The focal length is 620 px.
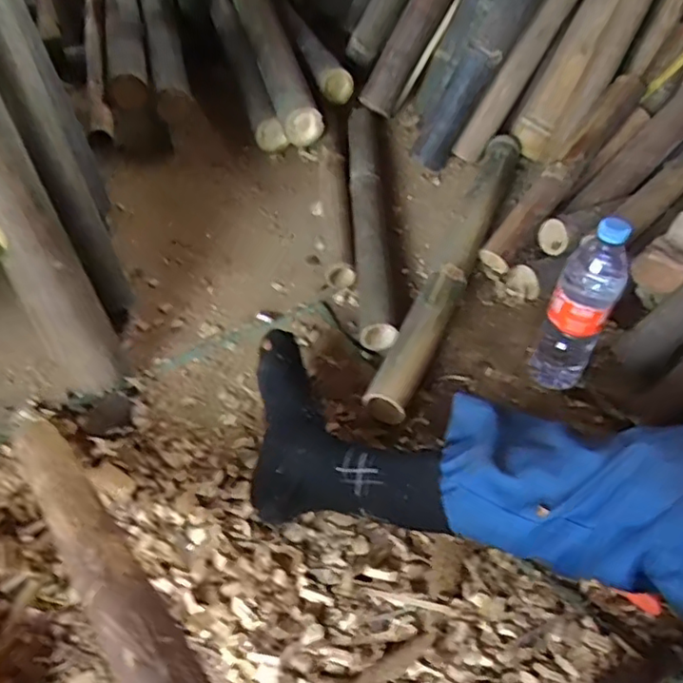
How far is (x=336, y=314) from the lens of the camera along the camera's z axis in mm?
937

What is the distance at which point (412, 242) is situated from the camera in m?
1.048

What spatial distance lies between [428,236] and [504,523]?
2.014 ft

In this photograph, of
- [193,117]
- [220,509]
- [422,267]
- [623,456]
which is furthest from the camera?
[193,117]

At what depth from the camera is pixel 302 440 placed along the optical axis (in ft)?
2.207

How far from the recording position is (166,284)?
1001mm

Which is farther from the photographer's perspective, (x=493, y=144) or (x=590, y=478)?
(x=493, y=144)

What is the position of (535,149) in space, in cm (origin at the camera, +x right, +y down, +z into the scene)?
(35.1, -34.5, 117.3)

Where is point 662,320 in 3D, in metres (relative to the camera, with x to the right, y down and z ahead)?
(0.393, -0.025, 0.778)

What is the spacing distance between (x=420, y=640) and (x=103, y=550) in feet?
1.018

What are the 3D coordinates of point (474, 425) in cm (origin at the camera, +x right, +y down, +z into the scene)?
(13.2, 8.4, 61.9)

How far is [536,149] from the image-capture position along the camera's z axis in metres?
1.171

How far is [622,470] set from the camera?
49.3 cm

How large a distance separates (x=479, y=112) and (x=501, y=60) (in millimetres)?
85

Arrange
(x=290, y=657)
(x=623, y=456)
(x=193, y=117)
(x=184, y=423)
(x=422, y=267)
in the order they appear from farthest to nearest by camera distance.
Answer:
(x=193, y=117), (x=422, y=267), (x=184, y=423), (x=290, y=657), (x=623, y=456)

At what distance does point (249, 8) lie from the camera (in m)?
1.366

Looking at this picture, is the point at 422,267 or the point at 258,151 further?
the point at 258,151

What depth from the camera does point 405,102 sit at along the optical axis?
1.358 meters

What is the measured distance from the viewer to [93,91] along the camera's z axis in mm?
1245

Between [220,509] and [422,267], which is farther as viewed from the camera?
[422,267]

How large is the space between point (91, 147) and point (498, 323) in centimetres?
79.8

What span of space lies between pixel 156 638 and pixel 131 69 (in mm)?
1148

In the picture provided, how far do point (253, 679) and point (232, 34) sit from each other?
1.321 m
